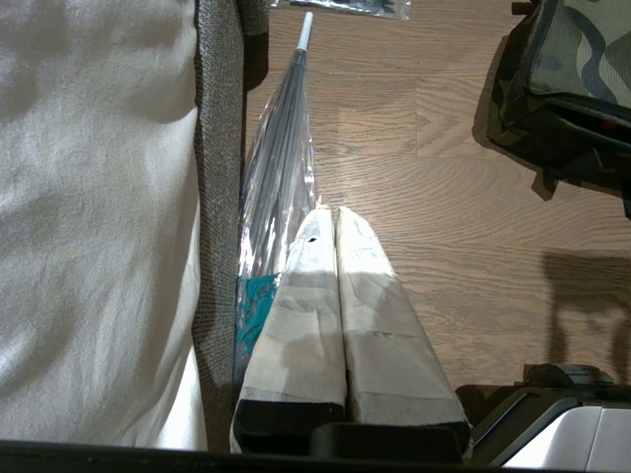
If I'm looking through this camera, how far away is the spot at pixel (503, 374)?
24.3in.
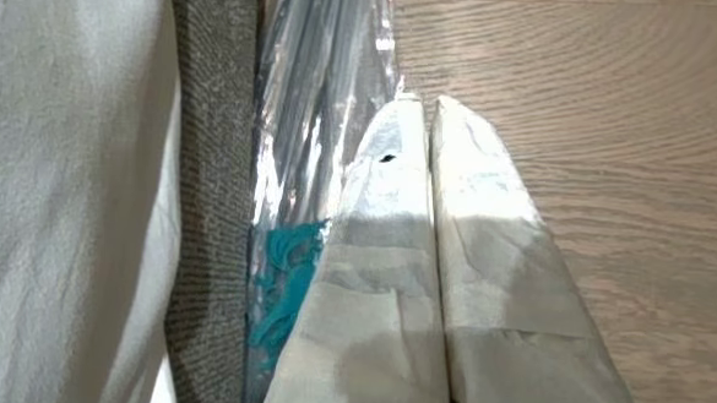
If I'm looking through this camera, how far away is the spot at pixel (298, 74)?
23.8in.
